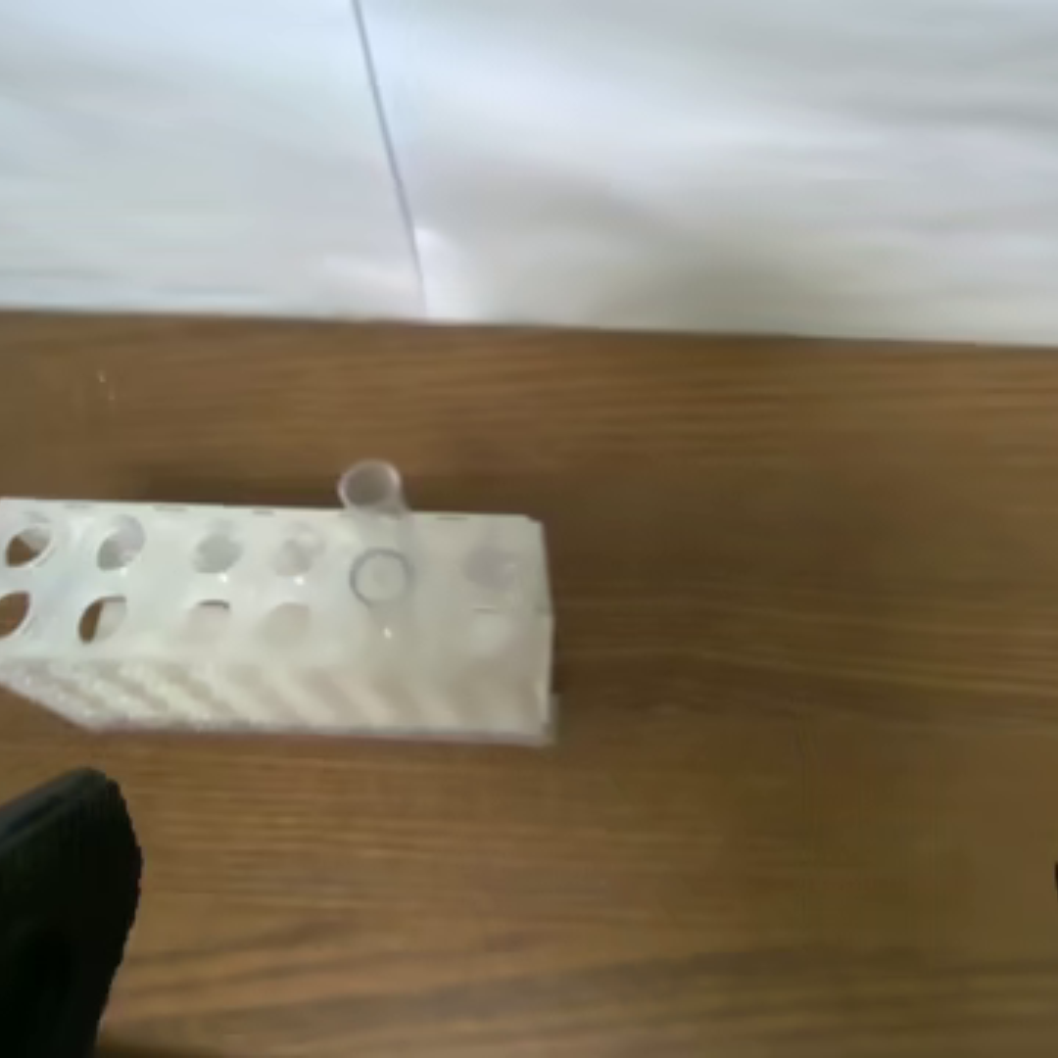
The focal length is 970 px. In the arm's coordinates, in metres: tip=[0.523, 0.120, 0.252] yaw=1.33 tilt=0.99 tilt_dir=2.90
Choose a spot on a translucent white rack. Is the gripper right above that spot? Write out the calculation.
Translucent white rack: pixel (160, 615)
Spot straight below the gripper: (592, 989)
Error right in the picture ≈ -0.135 m
Error up in the picture ≈ 0.094 m
Picture right, in the arm's axes = (cos(yaw), sin(yaw)) = (cos(1.33), sin(1.33)) = (0.238, 0.971)
Picture up, in the arm's axes = (-sin(yaw), cos(yaw)) = (-0.971, 0.238)
Move = error right · picture right + error up · picture up = -0.135 · (0.238, 0.971) + 0.094 · (-0.971, 0.238) = (-0.123, -0.109) m
Goal = tip + move = (0.523, 0.120) + (-0.123, -0.109) = (0.400, 0.011) m
Distance to move = √((-0.123)² + (-0.109)²) = 0.164 m
Lined up (within 0.02 m)? 0.164 ≥ 0.02, so no
